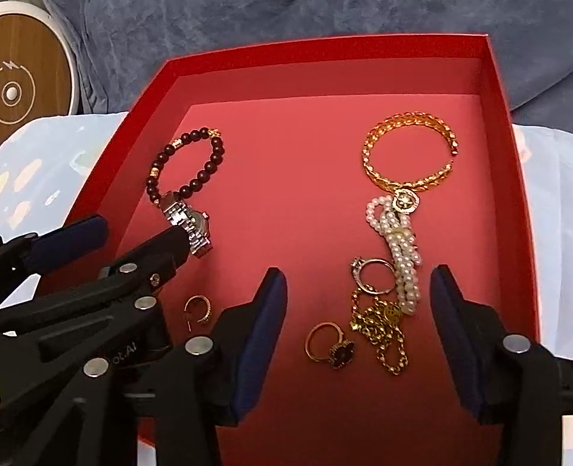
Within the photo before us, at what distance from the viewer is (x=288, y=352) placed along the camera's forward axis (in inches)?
6.67

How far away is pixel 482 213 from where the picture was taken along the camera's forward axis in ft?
0.562

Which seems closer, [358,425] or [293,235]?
[358,425]

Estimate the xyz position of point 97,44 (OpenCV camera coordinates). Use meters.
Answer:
(-0.574, -0.502, 0.857)

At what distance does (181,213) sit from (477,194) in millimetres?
166

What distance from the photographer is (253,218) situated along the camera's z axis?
0.708 ft

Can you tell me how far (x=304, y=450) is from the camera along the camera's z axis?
143mm

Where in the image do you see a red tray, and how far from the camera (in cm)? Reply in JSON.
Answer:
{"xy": [331, 59], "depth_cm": 22.2}

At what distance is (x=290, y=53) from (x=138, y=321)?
199 millimetres

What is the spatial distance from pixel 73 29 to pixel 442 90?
1.110 metres

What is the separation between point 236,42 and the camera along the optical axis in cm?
70.6

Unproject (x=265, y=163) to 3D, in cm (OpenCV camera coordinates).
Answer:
(-1.4, -4.4, 23.5)

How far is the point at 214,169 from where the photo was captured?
0.243 metres

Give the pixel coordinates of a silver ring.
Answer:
(373, 274)

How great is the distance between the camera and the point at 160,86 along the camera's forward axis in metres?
0.257

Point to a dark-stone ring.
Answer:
(330, 345)

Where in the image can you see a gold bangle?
(409, 151)

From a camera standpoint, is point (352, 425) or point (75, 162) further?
point (75, 162)

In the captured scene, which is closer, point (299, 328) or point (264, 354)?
point (264, 354)

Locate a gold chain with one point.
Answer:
[386, 327]

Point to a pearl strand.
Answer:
(397, 243)

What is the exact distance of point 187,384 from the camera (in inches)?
2.83

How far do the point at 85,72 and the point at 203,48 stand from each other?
49.1 cm
